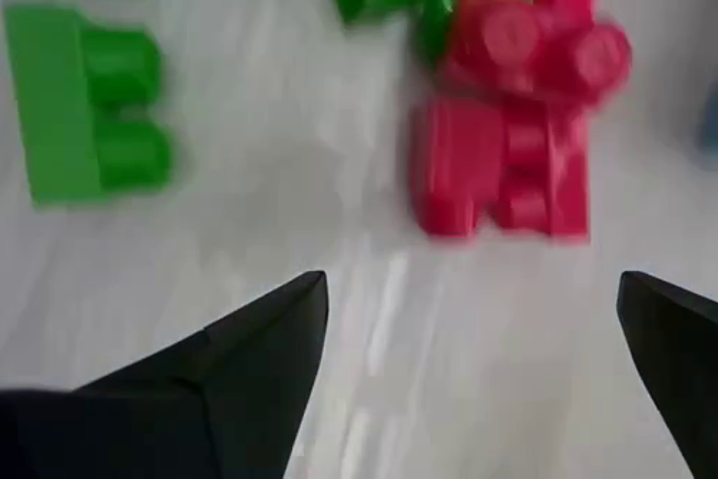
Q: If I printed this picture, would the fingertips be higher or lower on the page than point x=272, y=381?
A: higher
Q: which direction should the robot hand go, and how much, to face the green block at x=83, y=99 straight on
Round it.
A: left 0.12m, then up 0.04m
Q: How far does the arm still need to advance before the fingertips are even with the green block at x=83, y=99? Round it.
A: about 0.06m
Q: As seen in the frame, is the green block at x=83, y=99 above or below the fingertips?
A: above
